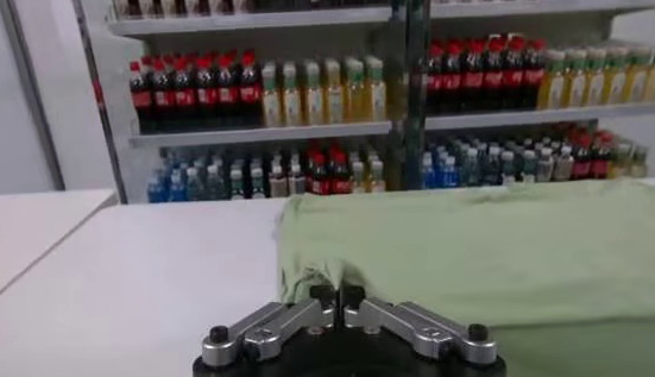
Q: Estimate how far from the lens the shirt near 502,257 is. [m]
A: about 0.41 m
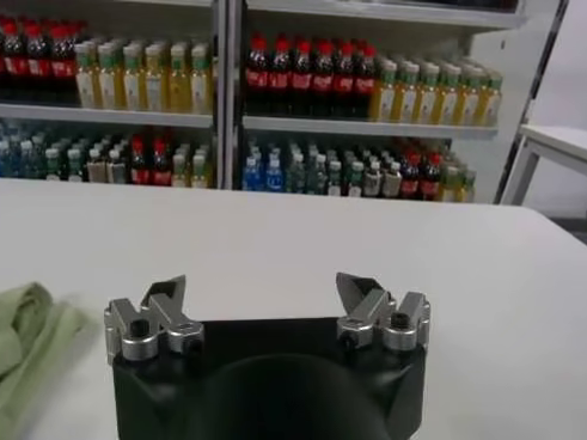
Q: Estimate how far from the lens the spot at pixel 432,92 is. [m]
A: about 1.32 m
